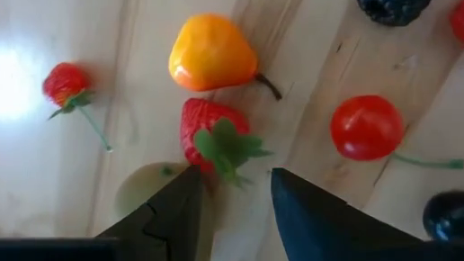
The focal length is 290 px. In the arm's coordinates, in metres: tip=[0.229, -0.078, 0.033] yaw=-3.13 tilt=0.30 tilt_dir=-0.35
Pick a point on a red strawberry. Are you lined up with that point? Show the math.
Red strawberry: at (209, 130)
Where the gripper would land: (238, 175)
Error right in the image ≈ -0.013 m
Error up in the image ≈ 0.016 m
Image right, in the arm's axes = (cos(yaw), sin(yaw)) = (cos(-3.13), sin(-3.13)) = (-1.000, -0.012)
Image up, in the arm's axes = (-sin(yaw), cos(yaw)) = (0.012, -1.000)
Move = error right × image right + error up × image up = -0.013 × (-1.000, -0.012) + 0.016 × (0.012, -1.000) = (0.013, -0.016) m
Goal = tip + move = (0.229, -0.078) + (0.013, -0.016) = (0.242, -0.094) m
Distance to move = √(0.013² + (-0.016)²) = 0.021 m
Lined up (within 0.02 m)? 0.021 ≥ 0.02, so no
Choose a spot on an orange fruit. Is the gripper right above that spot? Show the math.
Orange fruit: at (209, 53)
Where the gripper would land: (238, 175)
Error right in the image ≈ -0.013 m
Error up in the image ≈ 0.045 m
Image right, in the arm's axes = (cos(yaw), sin(yaw)) = (cos(-3.13), sin(-3.13)) = (-1.000, -0.012)
Image up, in the arm's axes = (-sin(yaw), cos(yaw)) = (0.012, -1.000)
Move = error right × image right + error up × image up = -0.013 × (-1.000, -0.012) + 0.045 × (0.012, -1.000) = (0.014, -0.045) m
Goal = tip + move = (0.229, -0.078) + (0.014, -0.045) = (0.243, -0.123) m
Distance to move = √(0.014² + (-0.045)²) = 0.047 m
Lined up (within 0.02 m)? 0.047 ≥ 0.02, so no
